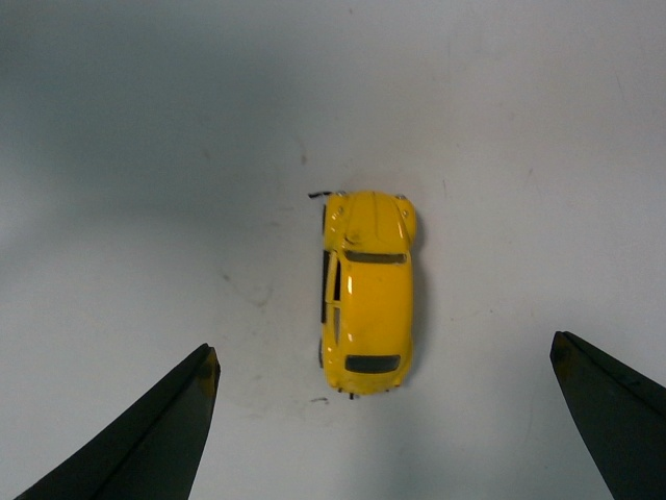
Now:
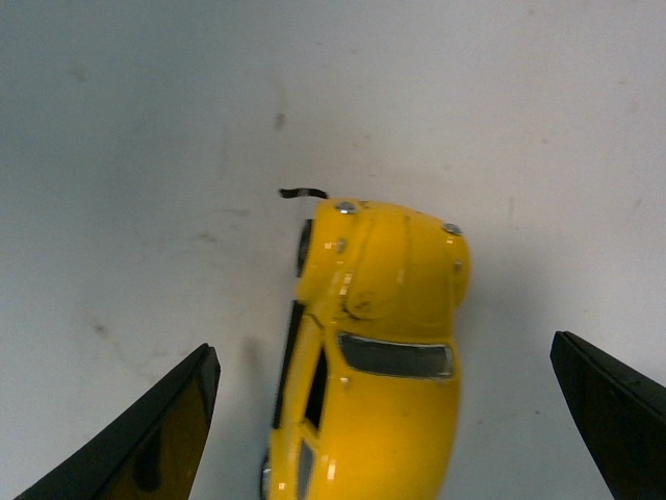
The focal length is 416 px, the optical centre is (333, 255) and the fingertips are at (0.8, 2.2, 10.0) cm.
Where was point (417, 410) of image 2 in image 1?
[386, 278]
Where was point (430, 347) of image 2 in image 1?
[394, 254]
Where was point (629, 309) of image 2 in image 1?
[541, 238]
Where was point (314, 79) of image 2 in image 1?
[318, 136]
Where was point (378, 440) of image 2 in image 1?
[366, 289]
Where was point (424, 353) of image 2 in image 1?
[390, 256]
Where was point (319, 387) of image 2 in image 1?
[338, 279]
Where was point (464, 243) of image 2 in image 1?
[409, 203]
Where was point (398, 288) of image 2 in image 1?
[372, 226]
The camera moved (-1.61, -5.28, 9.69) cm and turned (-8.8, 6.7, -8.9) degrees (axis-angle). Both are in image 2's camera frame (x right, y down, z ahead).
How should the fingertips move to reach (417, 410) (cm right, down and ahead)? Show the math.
In image 1: (386, 278)
Lens distortion: small
Corrected for the turn = (386, 278) rotated by (8.8, -6.7, 8.9) degrees = (338, 218)
Shift in y = 218 − 410 = -192 px
Pixels from centre = 218 − 255 = -37 px
Depth = (focal length × move down − pixels from centre × move ahead) / shift = (416 × (-5.28) − (-37) × 9.69) / (-192) = (-2196.48 − (-358.53)) / (-192) = -1837.95 / (-192) = 9.6 cm
Right of the camera = (x − centre x) × depth / focal length = (417 − 333) × 9.6 / 416 = 1.9 cm
Down from the camera = (y − centre y) × depth / focal length = (410 − 255) × 9.6 / 416 = 3.6 cm
Offset = (right, down, depth) − fingertips = (1.9, 3.6, 9.6) − (0.8, 2.2, 10.0) = (1.1, 1.4, -0.4) cm
Between the fingers? yes
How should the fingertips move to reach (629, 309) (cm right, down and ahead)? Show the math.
In image 1: (541, 238)
Lens distortion: small
Corrected for the turn = (541, 238) rotated by (8.8, -6.7, 8.9) degrees = (490, 204)
Shift in x = 490 − 629 = -139 px
Pixels from centre = 490 − 333 = 157 px
Depth = (focal length × move right − pixels from centre × move ahead) / shift = (416 × (-1.61) − 157 × 9.69) / (-139) = (-669.76 − 1521.33) / (-139) = -2191.09 / (-139) = 15.8 cm
Right of the camera ≈ 11.4 cm
Down from the camera ≈ 2.1 cm
Offset = (right, down, depth) − fingertips = (11.4, 2.1, 15.8) − (0.8, 2.2, 10.0) = (10.6, -0.1, 5.8) cm
Between the fingers? no
